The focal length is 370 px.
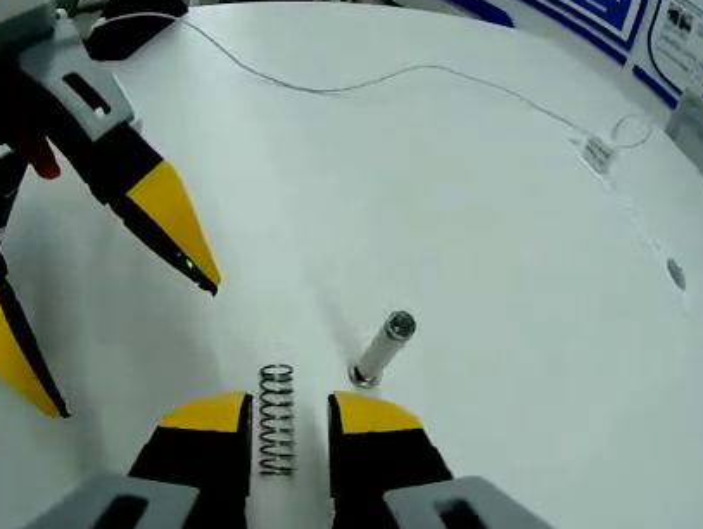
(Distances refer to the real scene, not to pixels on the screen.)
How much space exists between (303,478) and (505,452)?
10.5 cm

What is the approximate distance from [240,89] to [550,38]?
2514 mm

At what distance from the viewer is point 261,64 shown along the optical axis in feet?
1.161

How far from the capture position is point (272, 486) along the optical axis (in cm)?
13.8

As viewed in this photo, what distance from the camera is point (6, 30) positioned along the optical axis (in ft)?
0.202

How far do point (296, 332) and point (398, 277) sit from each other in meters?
0.071

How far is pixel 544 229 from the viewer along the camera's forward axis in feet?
0.898

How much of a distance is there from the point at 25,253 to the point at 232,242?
0.477ft

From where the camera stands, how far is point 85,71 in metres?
0.097

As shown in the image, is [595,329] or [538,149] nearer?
[595,329]

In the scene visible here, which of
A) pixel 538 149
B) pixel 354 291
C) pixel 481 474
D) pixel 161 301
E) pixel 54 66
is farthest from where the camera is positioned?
pixel 538 149

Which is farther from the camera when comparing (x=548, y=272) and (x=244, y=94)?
(x=244, y=94)

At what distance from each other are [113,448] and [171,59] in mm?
406

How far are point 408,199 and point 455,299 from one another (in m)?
0.084

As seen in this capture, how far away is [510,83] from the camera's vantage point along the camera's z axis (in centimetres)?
45.9

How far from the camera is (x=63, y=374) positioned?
138 millimetres

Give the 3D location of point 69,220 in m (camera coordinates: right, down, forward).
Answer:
(-0.187, -0.025, 0.190)

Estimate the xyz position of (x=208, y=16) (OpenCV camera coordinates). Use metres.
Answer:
(-0.217, -0.395, 0.449)

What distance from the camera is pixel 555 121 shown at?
415 millimetres

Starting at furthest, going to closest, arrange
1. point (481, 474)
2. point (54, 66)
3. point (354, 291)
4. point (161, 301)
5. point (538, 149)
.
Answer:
point (538, 149), point (354, 291), point (161, 301), point (481, 474), point (54, 66)

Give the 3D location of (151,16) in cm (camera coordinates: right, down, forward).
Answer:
(-27.5, -35.1, 37.1)

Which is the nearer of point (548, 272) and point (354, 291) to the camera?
point (354, 291)

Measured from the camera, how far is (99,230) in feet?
0.627
